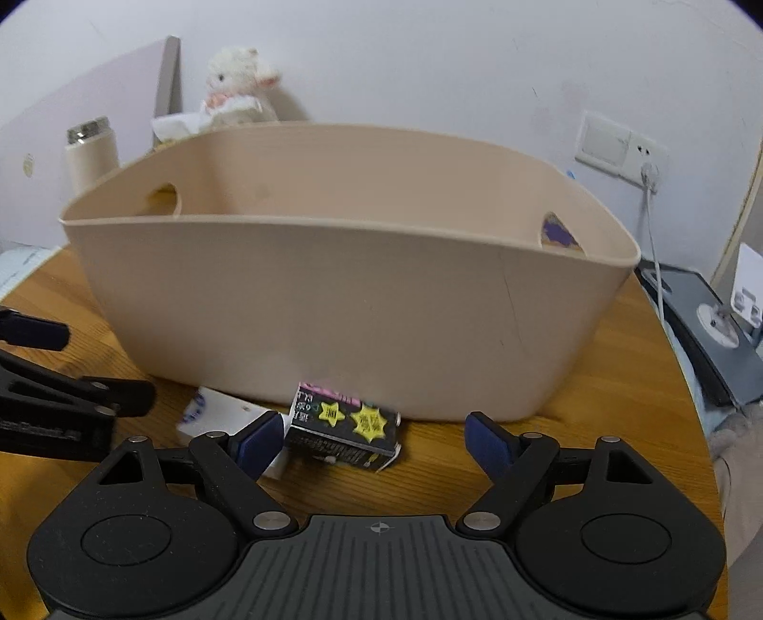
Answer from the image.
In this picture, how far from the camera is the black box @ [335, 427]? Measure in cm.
Looks like 15.3 cm.
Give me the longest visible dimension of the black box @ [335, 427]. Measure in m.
0.052 m or so.
